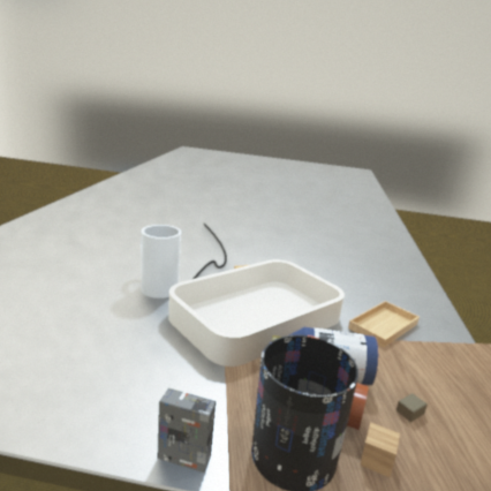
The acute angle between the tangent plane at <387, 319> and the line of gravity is 90°.
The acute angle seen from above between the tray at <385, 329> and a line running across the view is 43°.
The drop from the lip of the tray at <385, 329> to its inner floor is 0.5 inches.
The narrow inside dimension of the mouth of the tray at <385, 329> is 2.4 inches.
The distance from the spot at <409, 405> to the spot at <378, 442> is 3.9 inches.
